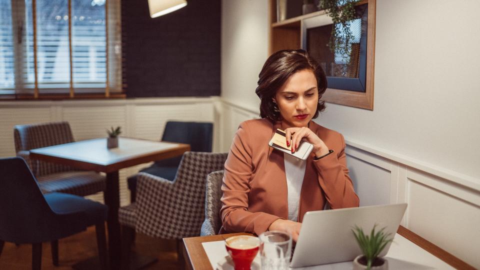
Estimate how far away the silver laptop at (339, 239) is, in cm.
125.9
